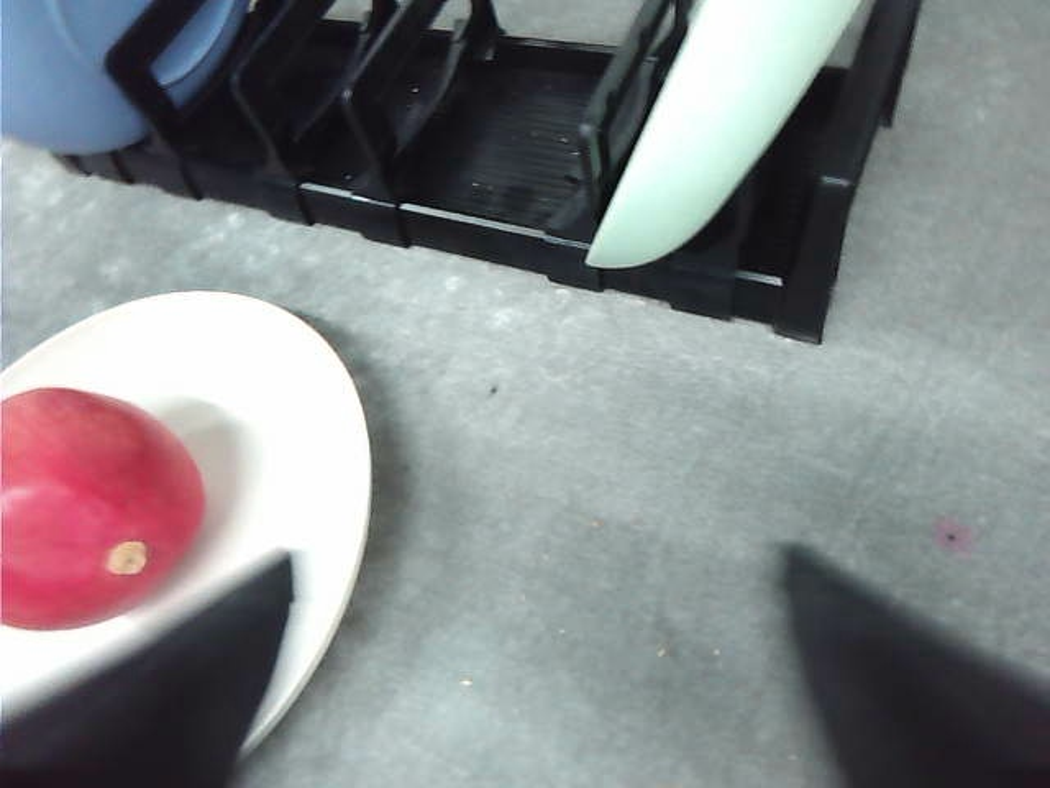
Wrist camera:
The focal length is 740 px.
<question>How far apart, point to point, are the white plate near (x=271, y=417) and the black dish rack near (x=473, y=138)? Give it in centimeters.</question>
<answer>The direct distance between the white plate near (x=271, y=417) and the black dish rack near (x=473, y=138) works out to 15.2 cm.</answer>
